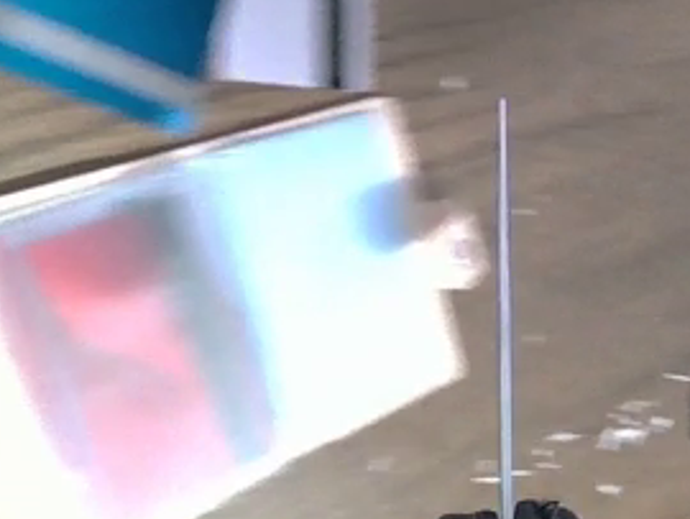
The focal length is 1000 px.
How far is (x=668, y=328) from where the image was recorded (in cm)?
43.2

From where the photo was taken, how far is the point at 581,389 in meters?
0.40

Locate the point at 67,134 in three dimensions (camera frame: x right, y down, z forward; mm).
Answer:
(-77, -35, 294)

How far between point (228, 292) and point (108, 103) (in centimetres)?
6.5

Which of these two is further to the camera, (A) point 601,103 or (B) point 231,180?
(A) point 601,103

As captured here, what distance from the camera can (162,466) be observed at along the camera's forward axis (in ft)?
0.99

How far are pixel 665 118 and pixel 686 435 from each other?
14.3cm

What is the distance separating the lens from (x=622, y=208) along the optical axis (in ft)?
1.37

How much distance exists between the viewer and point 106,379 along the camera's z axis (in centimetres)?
29.2

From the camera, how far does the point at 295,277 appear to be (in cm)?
32.9

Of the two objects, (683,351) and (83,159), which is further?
(683,351)

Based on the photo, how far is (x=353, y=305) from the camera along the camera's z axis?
343 mm

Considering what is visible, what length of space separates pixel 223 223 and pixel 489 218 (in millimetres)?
112

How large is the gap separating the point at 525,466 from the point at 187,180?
0.17 m

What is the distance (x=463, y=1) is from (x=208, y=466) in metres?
0.19

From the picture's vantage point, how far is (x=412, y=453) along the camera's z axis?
0.36m

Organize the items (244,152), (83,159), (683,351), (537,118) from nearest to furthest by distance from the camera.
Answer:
(83,159)
(244,152)
(537,118)
(683,351)

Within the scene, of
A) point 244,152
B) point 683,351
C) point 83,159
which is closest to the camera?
point 83,159

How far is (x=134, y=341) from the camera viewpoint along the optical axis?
0.971ft

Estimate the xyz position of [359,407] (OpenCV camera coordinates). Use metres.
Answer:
(0.006, 0.050, 0.345)

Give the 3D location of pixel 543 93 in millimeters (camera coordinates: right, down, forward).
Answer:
(79, -66, 391)

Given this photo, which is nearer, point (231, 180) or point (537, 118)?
point (231, 180)

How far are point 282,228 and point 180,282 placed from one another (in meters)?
0.04
